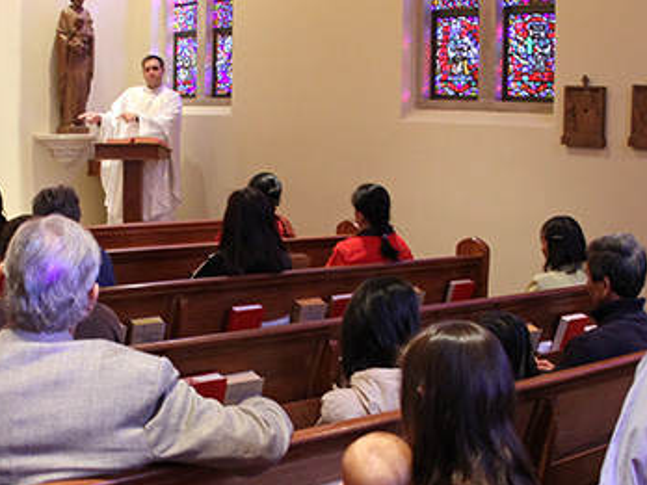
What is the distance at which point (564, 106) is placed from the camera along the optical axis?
289 inches

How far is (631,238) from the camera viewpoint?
365 centimetres

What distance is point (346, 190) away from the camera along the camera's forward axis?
8.94 m

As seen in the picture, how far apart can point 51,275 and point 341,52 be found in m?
6.96

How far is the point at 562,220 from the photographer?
15.9 feet

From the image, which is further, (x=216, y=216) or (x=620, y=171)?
(x=216, y=216)

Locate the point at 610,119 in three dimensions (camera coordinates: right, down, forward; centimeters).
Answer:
(169, -72, 707)

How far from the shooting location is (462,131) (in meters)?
8.03

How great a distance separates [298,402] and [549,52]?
14.7 ft

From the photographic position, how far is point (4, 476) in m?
2.11

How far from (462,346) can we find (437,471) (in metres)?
0.21

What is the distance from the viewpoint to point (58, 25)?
10.5 metres

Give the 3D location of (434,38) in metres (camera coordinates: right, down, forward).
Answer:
(0.78, -1.46, 8.46)

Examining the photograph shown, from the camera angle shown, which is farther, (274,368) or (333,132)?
(333,132)

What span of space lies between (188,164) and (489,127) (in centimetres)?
360

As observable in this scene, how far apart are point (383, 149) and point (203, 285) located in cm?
414

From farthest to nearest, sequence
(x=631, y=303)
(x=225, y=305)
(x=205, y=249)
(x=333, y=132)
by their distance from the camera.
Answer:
1. (x=333, y=132)
2. (x=205, y=249)
3. (x=225, y=305)
4. (x=631, y=303)

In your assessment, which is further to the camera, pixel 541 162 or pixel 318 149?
pixel 318 149

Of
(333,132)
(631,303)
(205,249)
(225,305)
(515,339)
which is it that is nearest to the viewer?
(515,339)

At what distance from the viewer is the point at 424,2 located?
8.45 meters

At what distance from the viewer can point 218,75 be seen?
10506 mm

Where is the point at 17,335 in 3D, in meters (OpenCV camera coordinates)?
(-0.57, 0.17, 2.15)

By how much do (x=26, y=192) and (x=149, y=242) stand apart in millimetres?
3334
